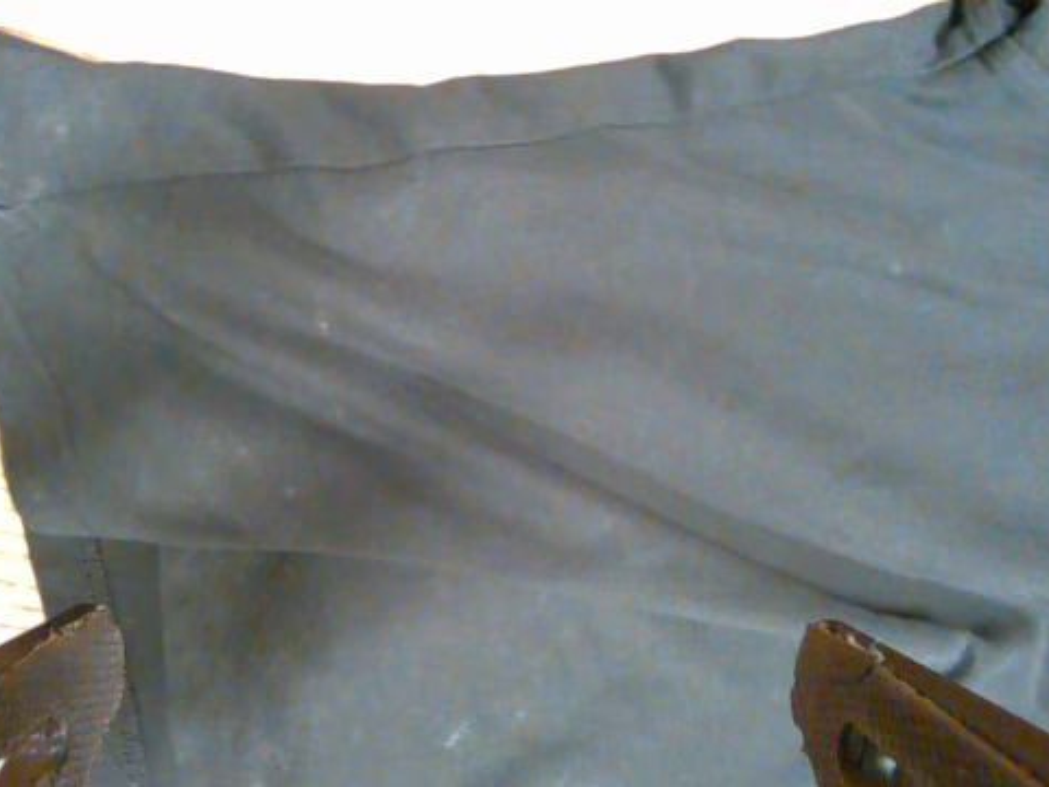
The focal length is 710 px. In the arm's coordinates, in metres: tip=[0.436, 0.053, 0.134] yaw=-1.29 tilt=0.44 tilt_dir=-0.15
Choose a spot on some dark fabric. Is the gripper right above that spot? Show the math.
Dark fabric: at (534, 381)
Going straight down, the gripper lands at: (375, 475)
Error right in the picture ≈ 0.053 m
Error up in the picture ≈ 0.031 m
Picture right, in the arm's axes = (cos(yaw), sin(yaw)) = (cos(-1.29), sin(-1.29)) = (0.277, -0.961)
Picture up, in the arm's axes = (-sin(yaw), cos(yaw)) = (0.961, 0.277)
Move = error right × picture right + error up × picture up = 0.053 × (0.277, -0.961) + 0.031 × (0.961, 0.277) = (0.044, -0.042) m
Goal = tip + move = (0.436, 0.053) + (0.044, -0.042) = (0.480, 0.011) m
Distance to move = √(0.044² + (-0.042)²) = 0.061 m
Lined up (within 0.02 m)? 0.061 ≥ 0.02, so no
